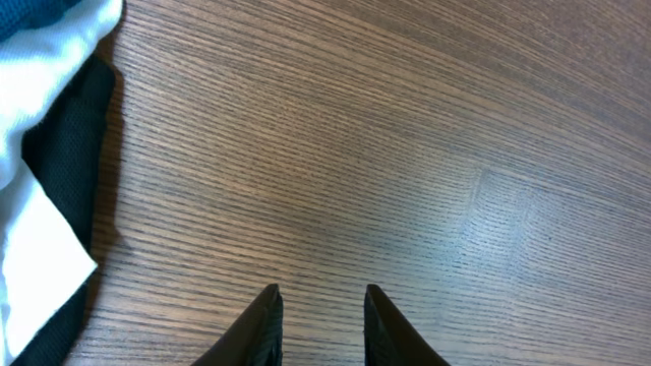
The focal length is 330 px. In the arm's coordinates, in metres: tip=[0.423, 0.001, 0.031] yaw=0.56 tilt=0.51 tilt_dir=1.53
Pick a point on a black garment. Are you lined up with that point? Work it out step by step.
Black garment: pixel (62, 142)
Where the gripper would land: (291, 260)
Error right in the image ~ -0.073 m
Error up in the image ~ 0.044 m
Image right, in the arm's axes = (cos(yaw), sin(yaw)) = (cos(0.56), sin(0.56)) = (0.847, 0.531)
Image up, in the arm's axes = (-sin(yaw), cos(yaw)) = (-0.531, 0.847)
Move = error right * image right + error up * image up = -0.073 * (0.847, 0.531) + 0.044 * (-0.531, 0.847) = (-0.085, -0.001) m
Target = tip + move = (0.423, 0.001) + (-0.085, -0.001) = (0.338, 0.000) m
Length of the move = sqrt((-0.085)**2 + (-0.001)**2) = 0.085 m
Lined up (within 0.02 m)? 0.085 >= 0.02, so no
